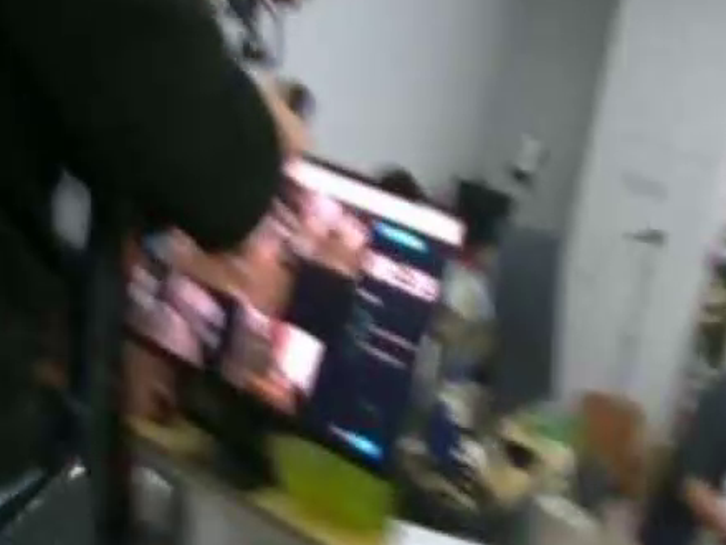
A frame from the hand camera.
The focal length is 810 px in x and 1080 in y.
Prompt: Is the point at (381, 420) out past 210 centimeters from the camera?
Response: nope

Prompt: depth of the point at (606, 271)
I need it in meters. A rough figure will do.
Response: 4.76

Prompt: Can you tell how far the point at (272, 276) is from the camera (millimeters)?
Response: 1397

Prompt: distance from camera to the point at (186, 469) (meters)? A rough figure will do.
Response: 1.39

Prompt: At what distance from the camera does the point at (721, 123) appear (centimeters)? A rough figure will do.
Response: 461

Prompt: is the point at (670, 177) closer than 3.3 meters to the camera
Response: nope

